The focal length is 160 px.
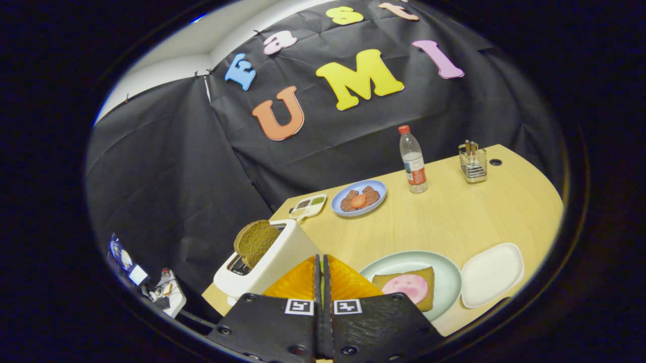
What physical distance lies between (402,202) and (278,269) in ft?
1.38

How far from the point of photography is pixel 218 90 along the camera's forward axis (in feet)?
2.61

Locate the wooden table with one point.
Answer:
(454, 217)

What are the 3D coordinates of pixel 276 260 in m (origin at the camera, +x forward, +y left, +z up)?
(0.211, 0.077, -0.131)

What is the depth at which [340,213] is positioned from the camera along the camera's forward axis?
20.61 inches

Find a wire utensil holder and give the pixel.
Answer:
[473,163]

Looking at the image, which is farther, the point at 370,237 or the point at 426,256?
the point at 370,237

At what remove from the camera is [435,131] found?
2.091 feet

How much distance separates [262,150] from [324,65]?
2.271 ft

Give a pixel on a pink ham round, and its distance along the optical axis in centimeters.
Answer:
(406, 286), 19.4 centimeters

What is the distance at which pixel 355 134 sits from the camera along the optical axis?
0.78 meters

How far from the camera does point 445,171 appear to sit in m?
0.52

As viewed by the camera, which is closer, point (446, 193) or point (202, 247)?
point (446, 193)

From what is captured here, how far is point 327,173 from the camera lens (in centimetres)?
91.1

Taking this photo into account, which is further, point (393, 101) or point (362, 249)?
point (393, 101)

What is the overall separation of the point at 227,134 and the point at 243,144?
6.76 inches

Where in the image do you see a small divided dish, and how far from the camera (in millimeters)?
(309, 205), 694 millimeters

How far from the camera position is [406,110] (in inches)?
25.17

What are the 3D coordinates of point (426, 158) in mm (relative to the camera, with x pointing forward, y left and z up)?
(721, -509, 157)

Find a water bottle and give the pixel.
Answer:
(413, 161)

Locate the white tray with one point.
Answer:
[492, 275]

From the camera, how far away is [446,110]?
55.6cm

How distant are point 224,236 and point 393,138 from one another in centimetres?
115.6
